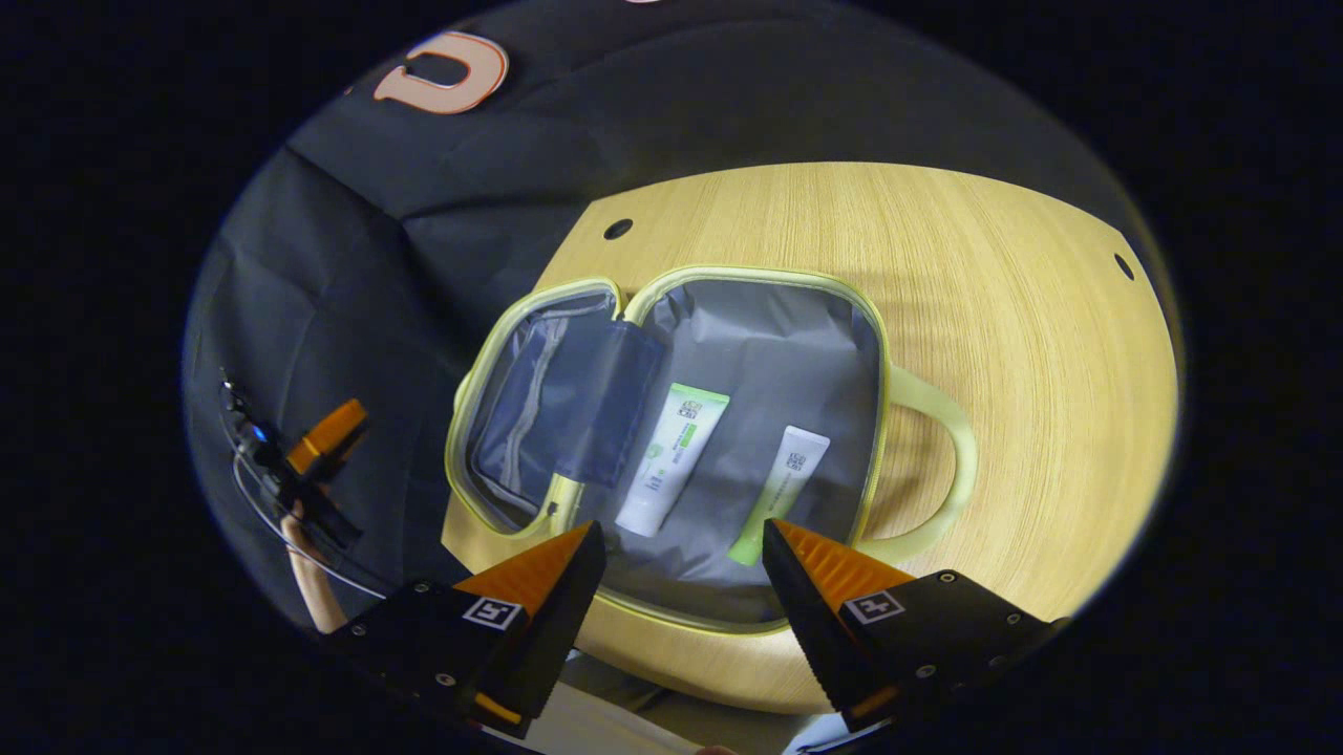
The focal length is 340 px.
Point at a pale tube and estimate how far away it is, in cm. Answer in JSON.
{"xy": [693, 407], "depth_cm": 28.9}
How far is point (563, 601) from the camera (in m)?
0.086
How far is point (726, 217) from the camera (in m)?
0.414
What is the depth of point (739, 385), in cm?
29.9
